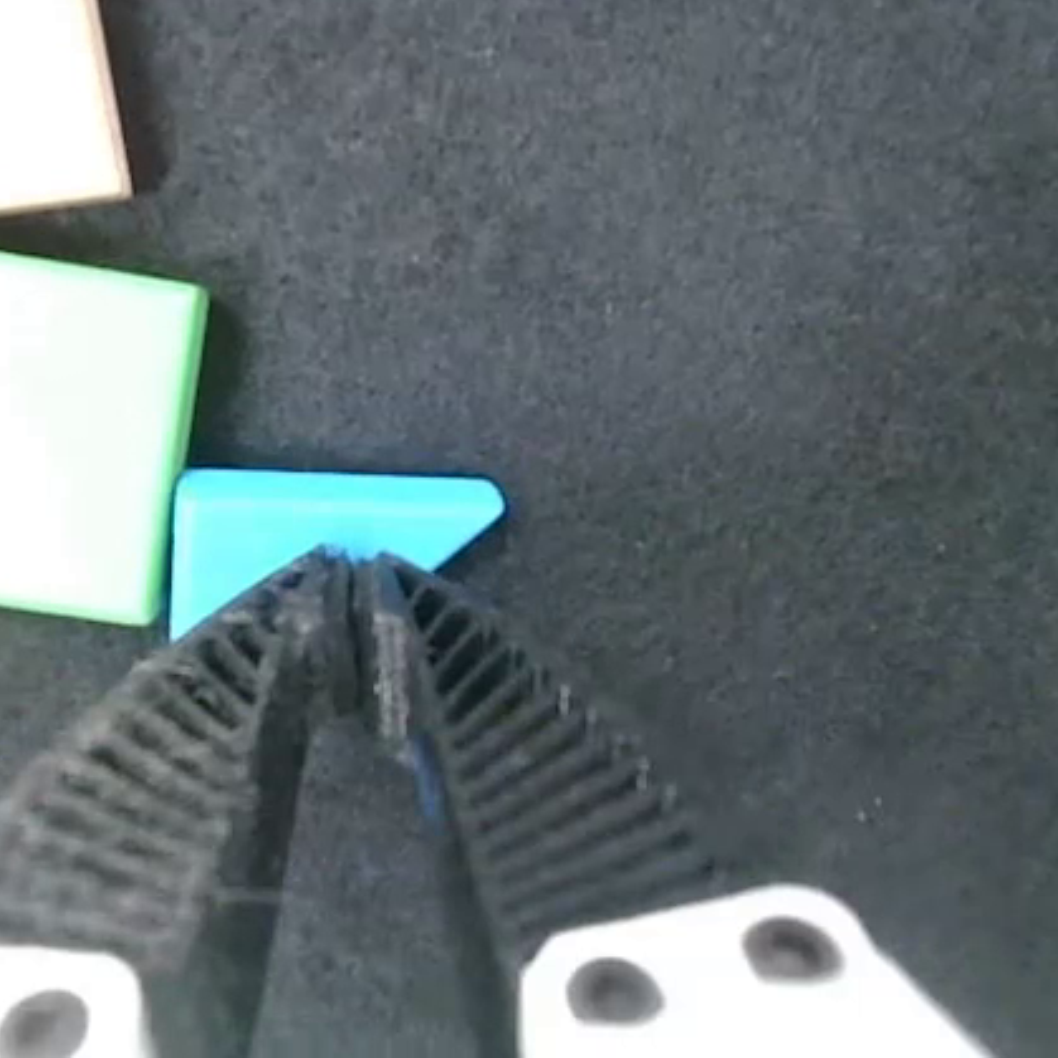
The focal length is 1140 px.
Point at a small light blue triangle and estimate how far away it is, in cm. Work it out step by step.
Location: (314, 536)
Edges: (170, 557), (475, 477)
Apparent size = √((475 - 170)² + (557 - 477)²) = 315 px
Real size ≈ 3.4 cm
Distance = focal length · real size / apparent size = 1140 · 3.4 / 315 = 12.3 cm
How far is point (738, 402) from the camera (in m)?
0.13
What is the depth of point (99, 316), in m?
0.12
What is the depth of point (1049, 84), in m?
0.13
